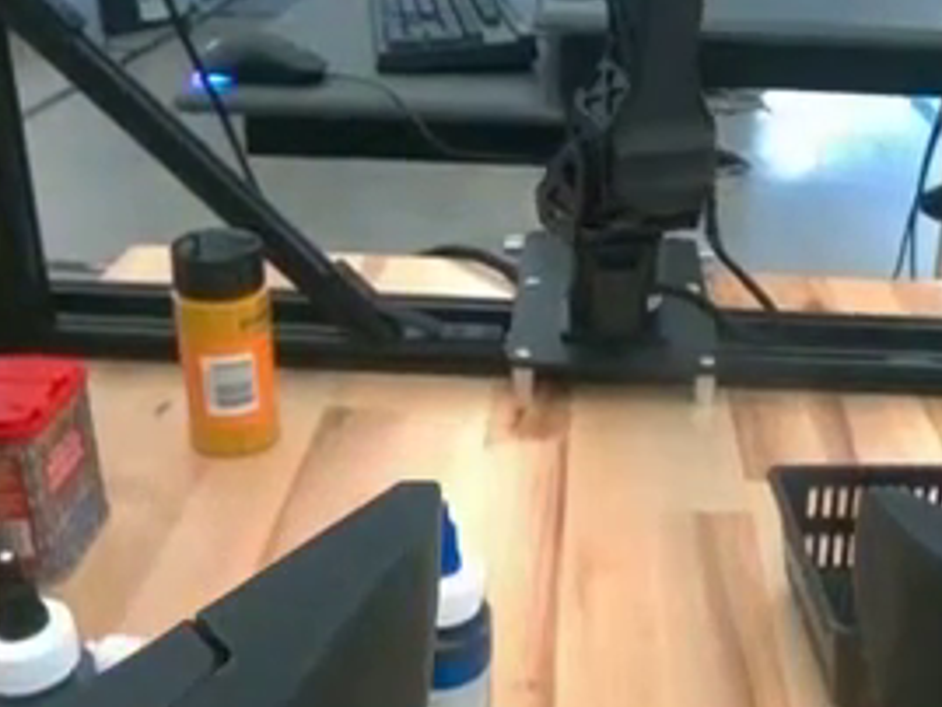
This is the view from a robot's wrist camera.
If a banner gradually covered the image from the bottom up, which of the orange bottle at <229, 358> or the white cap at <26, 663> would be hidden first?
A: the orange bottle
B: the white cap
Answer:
B
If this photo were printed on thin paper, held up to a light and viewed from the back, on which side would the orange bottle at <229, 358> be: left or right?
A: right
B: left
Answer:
A
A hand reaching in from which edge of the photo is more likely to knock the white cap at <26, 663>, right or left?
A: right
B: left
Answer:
B
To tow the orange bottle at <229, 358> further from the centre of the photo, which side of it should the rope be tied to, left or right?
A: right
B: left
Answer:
B
